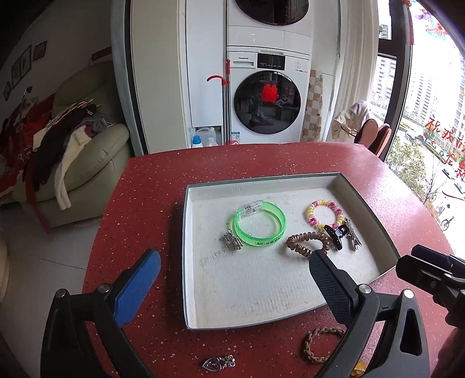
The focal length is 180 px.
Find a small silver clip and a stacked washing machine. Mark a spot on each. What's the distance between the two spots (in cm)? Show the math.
Small silver clip: pixel (232, 240), depth: about 23.4 cm
Stacked washing machine: pixel (267, 102), depth: about 112.7 cm
Gap across the image: about 78.0 cm
Depth gap = 112.7 - 23.4 = 89.3 cm
Distance = sqrt(gap across the image^2 + depth gap^2) = sqrt(78.0^2 + 89.3^2) = 118.6 cm
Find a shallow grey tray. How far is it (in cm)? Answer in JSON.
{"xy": [186, 262], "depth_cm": 19.1}
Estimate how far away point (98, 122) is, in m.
0.760
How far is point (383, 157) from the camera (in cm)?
95.2
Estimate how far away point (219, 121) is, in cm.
125.8
